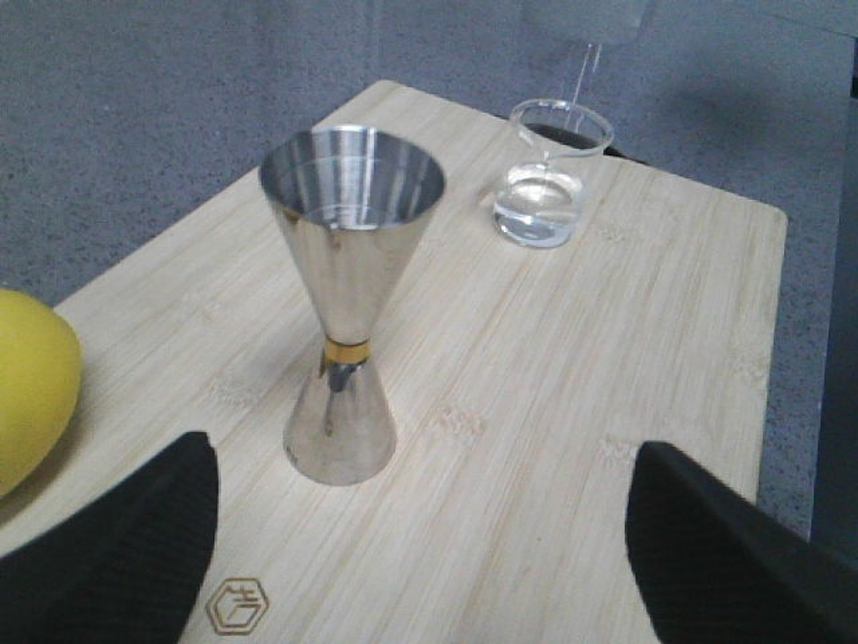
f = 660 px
[request] Counting the lemon and the jigger, how many lie further right in the image than the jigger: none or one?
[reply] none
[request] If the image were rotated 180 degrees, which side of the jigger would the lemon be on, right or left?
[reply] right
[request] Plotting raw top-origin pixel (x, y) centers on a standard y-up chart, which point sits nearer the chart's top, the lemon or the jigger?
[reply] the lemon
